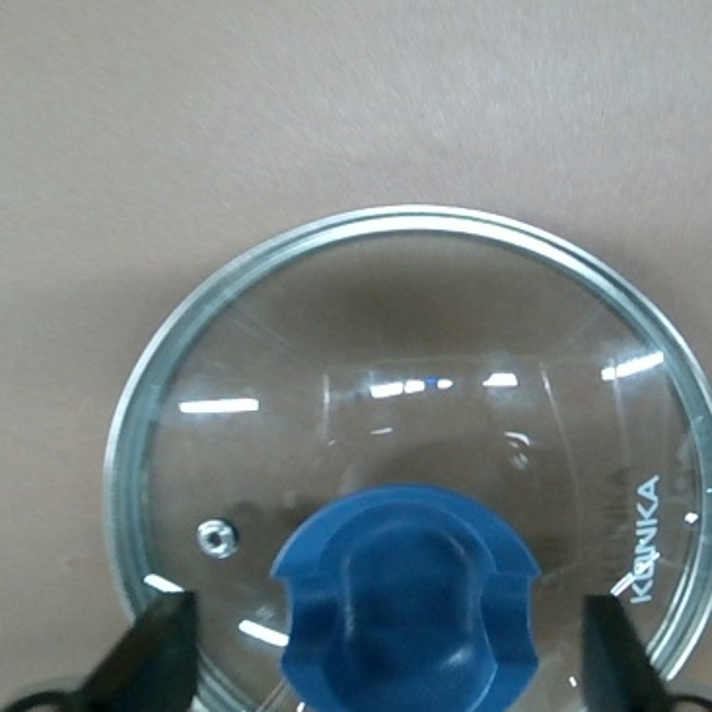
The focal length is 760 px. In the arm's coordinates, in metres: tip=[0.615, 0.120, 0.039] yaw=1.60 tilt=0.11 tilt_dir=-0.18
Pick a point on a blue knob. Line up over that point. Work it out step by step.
Blue knob: at (409, 646)
Going straight down, the gripper lands at: (394, 606)
Error right in the image ≈ 0.003 m
Error up in the image ≈ -0.009 m
Image right, in the arm's axes = (cos(yaw), sin(yaw)) = (cos(1.60), sin(1.60)) = (-0.029, 1.000)
Image up, in the arm's axes = (-sin(yaw), cos(yaw)) = (-1.000, -0.029)
Move = error right × image right + error up × image up = 0.003 × (-0.029, 1.000) + (-0.009) × (-1.000, -0.029) = (0.009, 0.003) m
Target = tip + move = (0.615, 0.120) + (0.009, 0.003) = (0.624, 0.123) m
Distance to move = √(0.009² + 0.003²) = 0.009 m
Lined up already (within 0.02 m)? 0.009 < 0.02, so yes
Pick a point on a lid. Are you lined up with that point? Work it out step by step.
Lid: at (458, 353)
Going straight down, the gripper lands at: (394, 606)
Error right in the image ≈ 0.014 m
Error up in the image ≈ 0.049 m
Image right, in the arm's axes = (cos(yaw), sin(yaw)) = (cos(1.60), sin(1.60)) = (-0.029, 1.000)
Image up, in the arm's axes = (-sin(yaw), cos(yaw)) = (-1.000, -0.029)
Move = error right × image right + error up × image up = 0.014 × (-0.029, 1.000) + 0.049 × (-1.000, -0.029) = (-0.049, 0.013) m
Target = tip + move = (0.615, 0.120) + (-0.049, 0.013) = (0.566, 0.133) m
Distance to move = √((-0.049)² + 0.013²) = 0.051 m
Lined up (within 0.02 m)? 0.051 ≥ 0.02, so no
